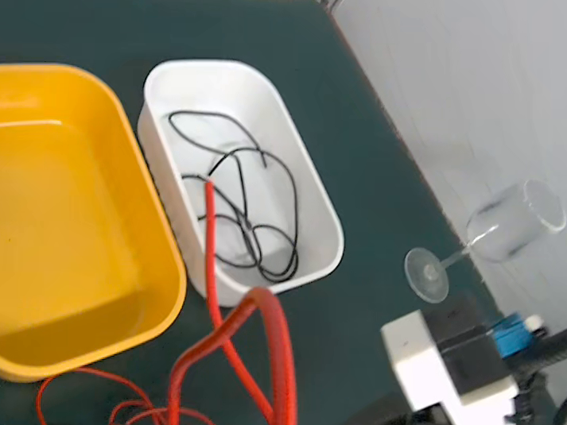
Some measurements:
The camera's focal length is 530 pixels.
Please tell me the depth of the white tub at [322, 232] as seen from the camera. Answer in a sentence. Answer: The estimated depth of the white tub at [322, 232] from the camera is 22.4 inches.
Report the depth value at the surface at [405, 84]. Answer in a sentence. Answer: Seen from the camera, the surface at [405, 84] lies at a depth of 33.2 inches.
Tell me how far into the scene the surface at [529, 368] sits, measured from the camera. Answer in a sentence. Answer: The surface at [529, 368] sits 9.9 inches from the camera.
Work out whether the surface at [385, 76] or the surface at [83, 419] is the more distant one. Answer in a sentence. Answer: Out of the surface at [385, 76] and the surface at [83, 419], the one further from the camera is the surface at [385, 76].
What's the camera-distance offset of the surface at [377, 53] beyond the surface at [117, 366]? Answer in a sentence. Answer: The range offset of the surface at [377, 53] beyond the surface at [117, 366] is 17.1 inches.
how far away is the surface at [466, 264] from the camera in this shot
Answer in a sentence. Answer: By my estimate, the surface at [466, 264] is 29.1 inches from the camera.
